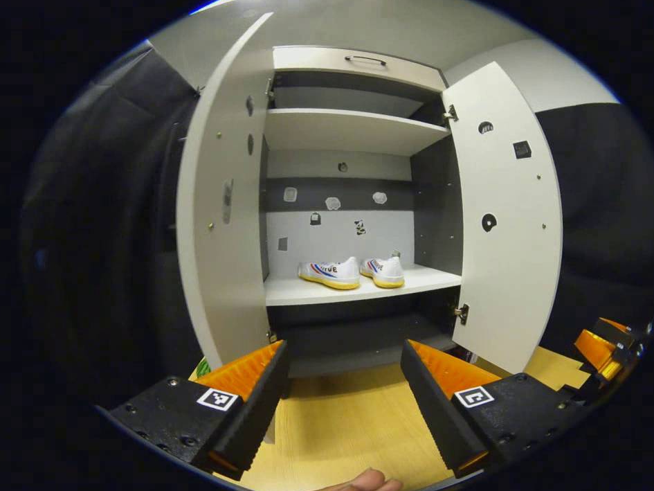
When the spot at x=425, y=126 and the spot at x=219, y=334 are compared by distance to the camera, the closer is the spot at x=219, y=334.
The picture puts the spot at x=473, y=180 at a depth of 15 in.
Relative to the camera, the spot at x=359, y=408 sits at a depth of 14 in.
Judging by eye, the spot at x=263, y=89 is 12 in from the camera.
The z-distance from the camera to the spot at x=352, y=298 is 17 in.
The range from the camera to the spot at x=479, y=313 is 15 in.
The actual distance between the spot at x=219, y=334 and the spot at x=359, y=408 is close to 17 in.
